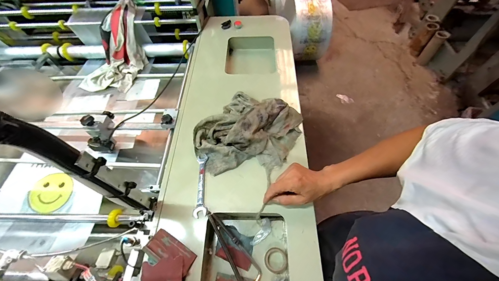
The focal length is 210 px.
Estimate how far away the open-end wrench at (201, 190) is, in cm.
46.7
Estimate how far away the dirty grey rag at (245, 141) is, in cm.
50.7
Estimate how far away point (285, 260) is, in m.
0.423
